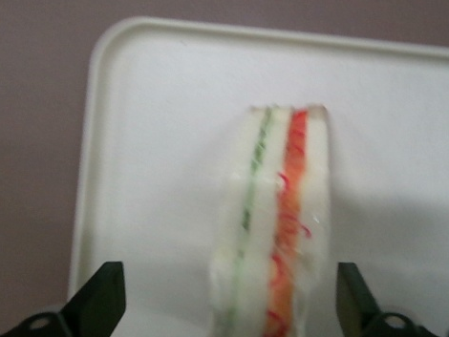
fingertip distance (the tray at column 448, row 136) (cm): 15.1
